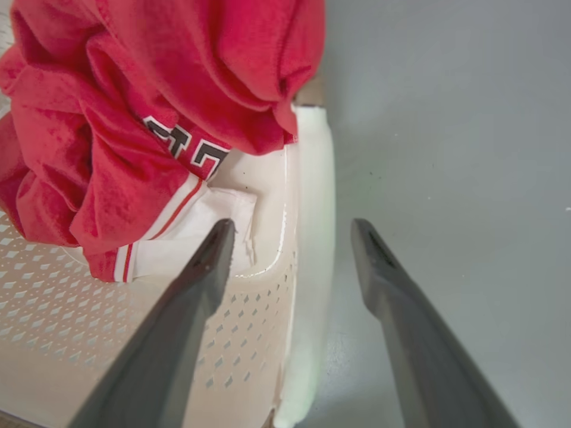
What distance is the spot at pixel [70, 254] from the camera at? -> 28.1 centimeters
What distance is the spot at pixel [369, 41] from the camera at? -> 22.6 centimeters
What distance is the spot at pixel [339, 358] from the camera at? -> 28.6 centimeters
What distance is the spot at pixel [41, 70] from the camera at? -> 16.9 centimeters
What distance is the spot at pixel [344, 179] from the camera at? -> 25.2 centimeters
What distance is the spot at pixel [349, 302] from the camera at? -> 26.7 centimeters
